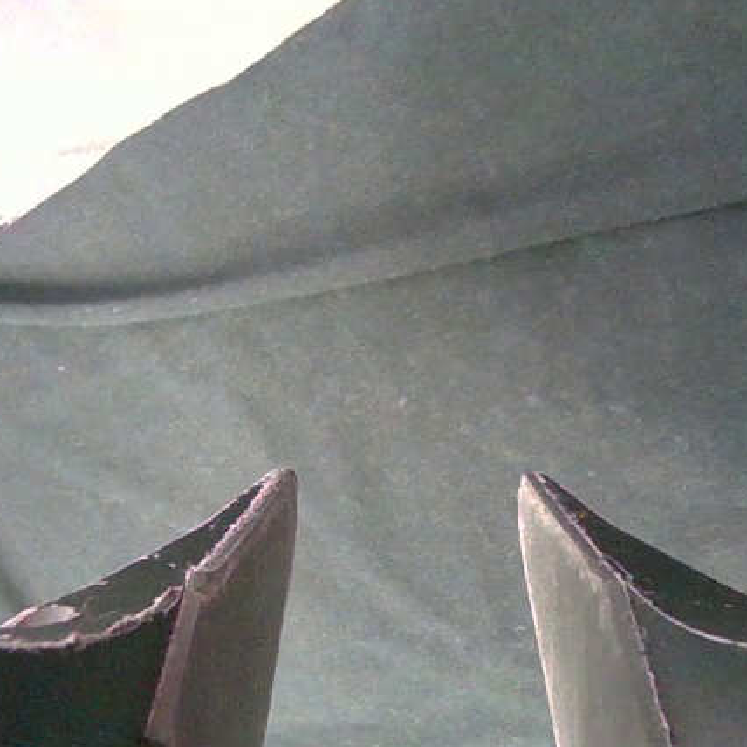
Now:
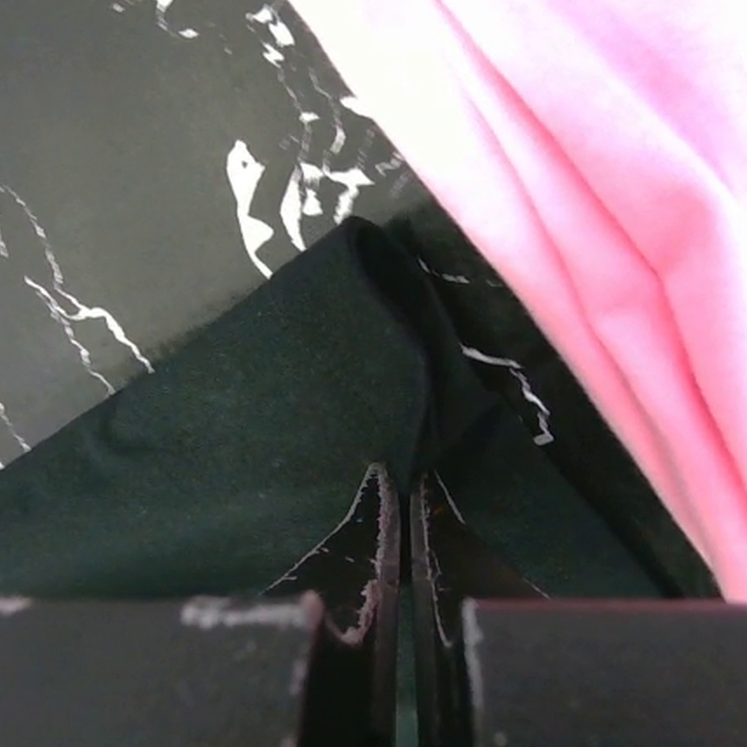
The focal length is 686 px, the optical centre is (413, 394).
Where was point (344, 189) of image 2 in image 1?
out of view
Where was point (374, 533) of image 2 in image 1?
on the gripper
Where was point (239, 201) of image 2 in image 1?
out of view
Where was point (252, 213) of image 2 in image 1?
out of view
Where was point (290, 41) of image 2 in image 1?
out of view
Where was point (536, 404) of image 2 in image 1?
out of view
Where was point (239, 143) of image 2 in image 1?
out of view
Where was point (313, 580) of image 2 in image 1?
on the gripper
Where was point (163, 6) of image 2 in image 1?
out of view
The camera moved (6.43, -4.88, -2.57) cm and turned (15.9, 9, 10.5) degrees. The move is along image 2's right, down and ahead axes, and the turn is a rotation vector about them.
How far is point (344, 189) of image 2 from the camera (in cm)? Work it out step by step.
Same point in image 1: out of view, so can't triangulate
Estimated depth ≈ 14.2 cm
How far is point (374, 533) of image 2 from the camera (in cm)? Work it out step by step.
Same point in image 1: it moves with the camera, so can't triangulate
Estimated depth ≈ 10.5 cm
